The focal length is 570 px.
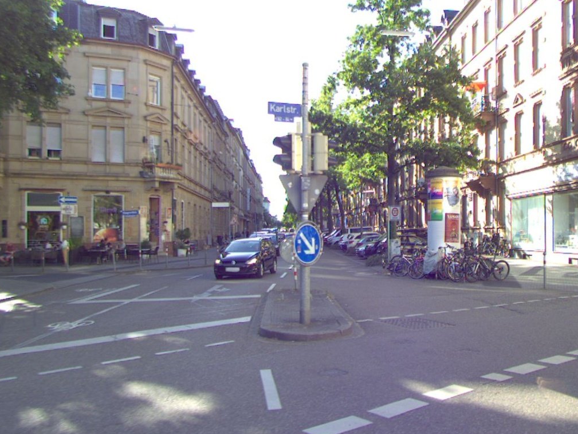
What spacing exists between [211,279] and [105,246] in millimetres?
14140

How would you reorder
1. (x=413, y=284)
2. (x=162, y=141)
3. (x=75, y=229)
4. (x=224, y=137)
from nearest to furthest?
(x=413, y=284)
(x=75, y=229)
(x=162, y=141)
(x=224, y=137)

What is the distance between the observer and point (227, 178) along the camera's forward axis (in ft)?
243

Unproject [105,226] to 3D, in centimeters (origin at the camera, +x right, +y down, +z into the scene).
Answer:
(-1229, 61, 3930)

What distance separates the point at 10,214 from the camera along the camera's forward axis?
3277 cm

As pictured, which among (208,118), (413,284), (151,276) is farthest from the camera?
(208,118)

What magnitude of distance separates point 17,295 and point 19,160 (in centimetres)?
1907

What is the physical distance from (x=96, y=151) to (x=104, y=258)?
639cm

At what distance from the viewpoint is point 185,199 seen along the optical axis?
140ft

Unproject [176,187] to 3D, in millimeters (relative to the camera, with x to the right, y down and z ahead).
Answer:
(-7548, -1892, 38904)

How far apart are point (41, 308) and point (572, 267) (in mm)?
18333

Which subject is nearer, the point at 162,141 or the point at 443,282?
the point at 443,282

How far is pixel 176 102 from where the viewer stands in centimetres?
3920

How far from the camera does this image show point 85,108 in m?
34.1

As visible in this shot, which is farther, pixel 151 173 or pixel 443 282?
pixel 151 173

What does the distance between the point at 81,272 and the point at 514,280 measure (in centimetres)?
1807

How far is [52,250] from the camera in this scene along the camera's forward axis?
29417 millimetres

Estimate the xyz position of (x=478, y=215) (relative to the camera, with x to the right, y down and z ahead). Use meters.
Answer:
(12.67, -0.07, 37.20)

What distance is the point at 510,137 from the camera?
31.3 m

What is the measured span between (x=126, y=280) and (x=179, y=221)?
18.4 metres

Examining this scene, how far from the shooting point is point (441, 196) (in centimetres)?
2366

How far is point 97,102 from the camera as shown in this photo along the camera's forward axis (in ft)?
113

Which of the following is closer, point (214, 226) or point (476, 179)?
point (476, 179)
